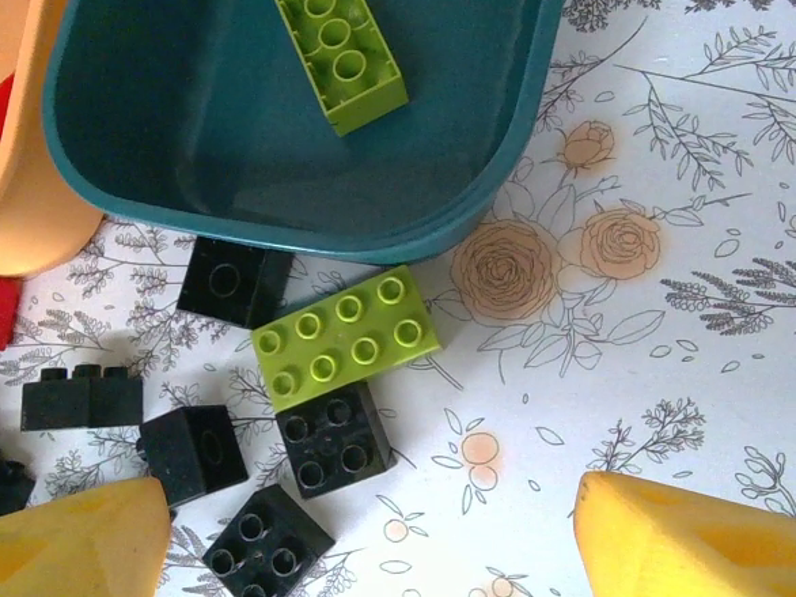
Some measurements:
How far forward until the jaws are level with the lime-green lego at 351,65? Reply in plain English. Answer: Ignoring sideways offset, the lime-green lego at 351,65 is ahead of the fingertips along the approach axis by 154 millimeters.
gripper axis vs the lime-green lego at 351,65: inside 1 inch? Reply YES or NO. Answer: NO
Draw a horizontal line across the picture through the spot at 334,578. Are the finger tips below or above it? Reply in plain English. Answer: The finger tips appear above the spot at 334,578 in the picture.
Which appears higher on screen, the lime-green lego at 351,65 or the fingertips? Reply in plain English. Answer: In the photo, the lime-green lego at 351,65 appears higher than the fingertips.
